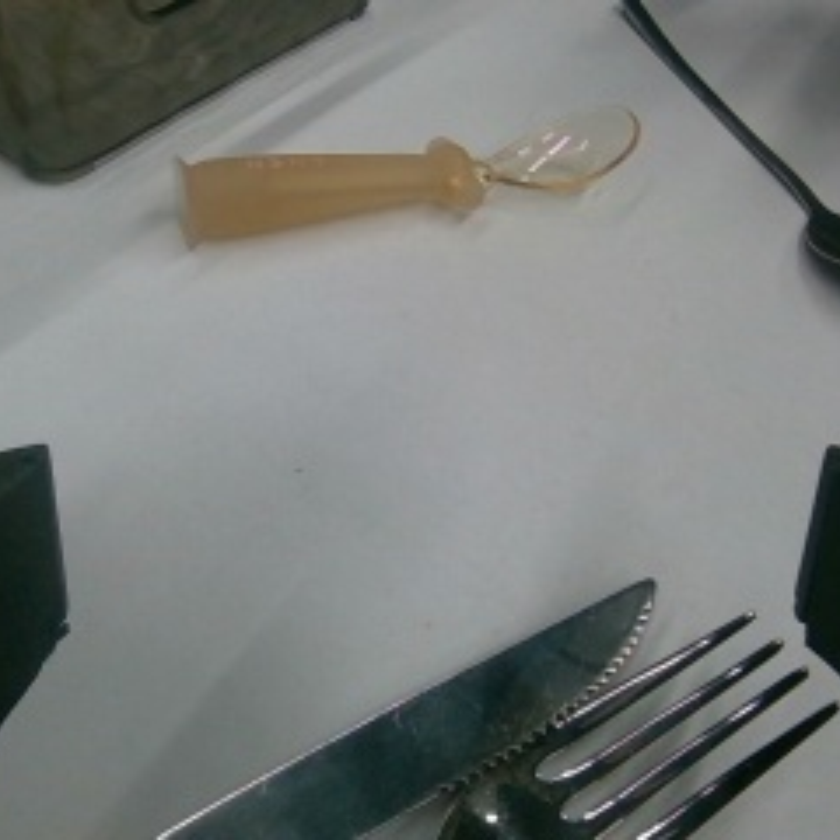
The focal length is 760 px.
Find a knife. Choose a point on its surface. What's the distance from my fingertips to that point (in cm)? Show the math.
Where the fingertips would meet: at (425, 470), depth ≈ 11.4 cm
Knife: at (383, 768), depth ≈ 11.7 cm
Ahead = object depth − fingertip depth = 11.7 − 11.4 = 0.3 cm
Right of the fingertips ≈ -0.6 cm
Down from the fingertips ≈ 4.6 cm
Straight-line distance = √(ahead² + right² + down²) = √(0.3² + (-0.6)² + 4.6²) = 4.6 cm
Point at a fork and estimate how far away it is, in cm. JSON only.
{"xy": [516, 799], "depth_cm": 11.5}
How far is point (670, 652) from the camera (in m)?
0.14
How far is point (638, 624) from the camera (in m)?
0.14
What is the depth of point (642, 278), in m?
0.20
